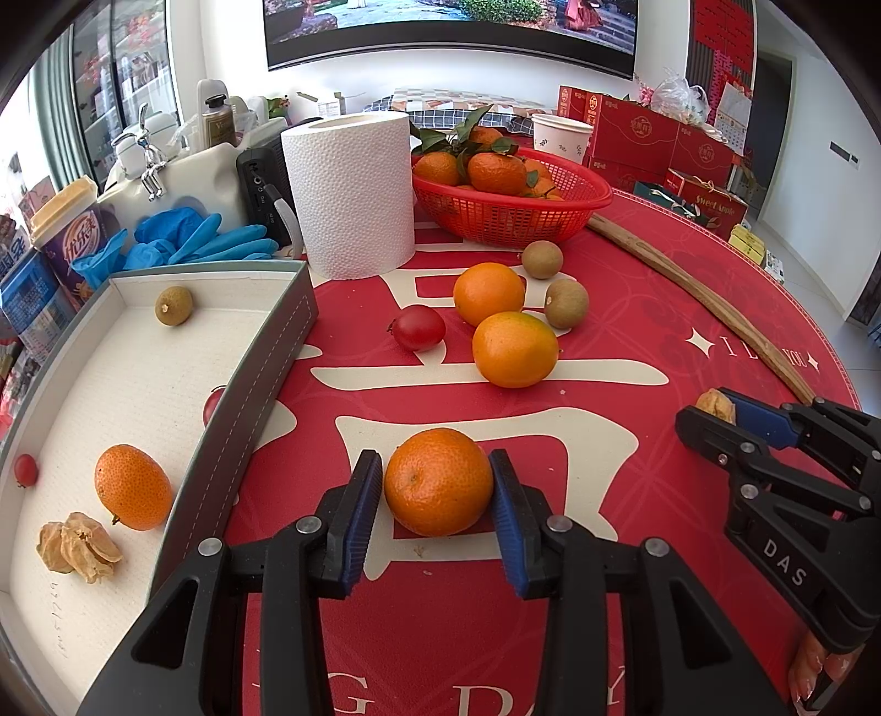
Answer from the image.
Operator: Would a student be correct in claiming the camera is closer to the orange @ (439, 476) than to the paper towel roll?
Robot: Yes
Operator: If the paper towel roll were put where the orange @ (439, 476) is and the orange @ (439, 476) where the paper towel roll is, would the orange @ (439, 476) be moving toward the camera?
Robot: No
